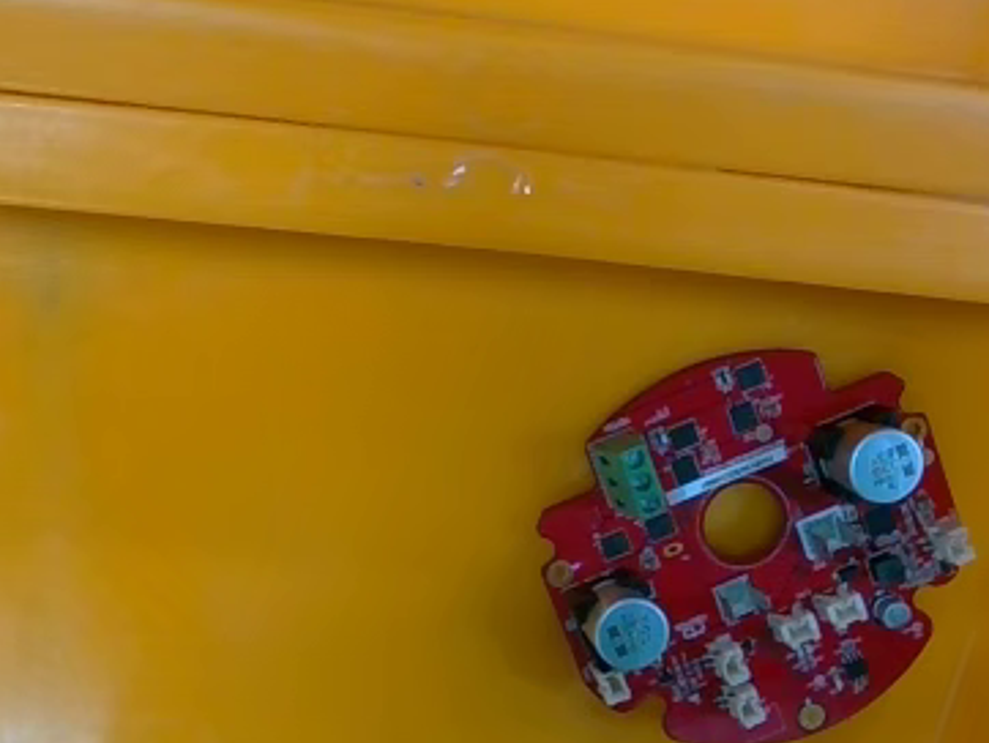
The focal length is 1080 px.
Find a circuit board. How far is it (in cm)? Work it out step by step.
Position in the image: (864, 506)
Edges: (557, 618), (947, 481)
Apparent size = √((947 − 557)² + (618 − 481)²) = 413 px
Real size ≈ 9.0 cm
Distance from the camera = focal length × real size / apparent size = 1080 × 9.0 / 413 = 23.5 cm
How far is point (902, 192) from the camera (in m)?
0.16
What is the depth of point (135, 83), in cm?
14.6
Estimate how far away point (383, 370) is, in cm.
22.8
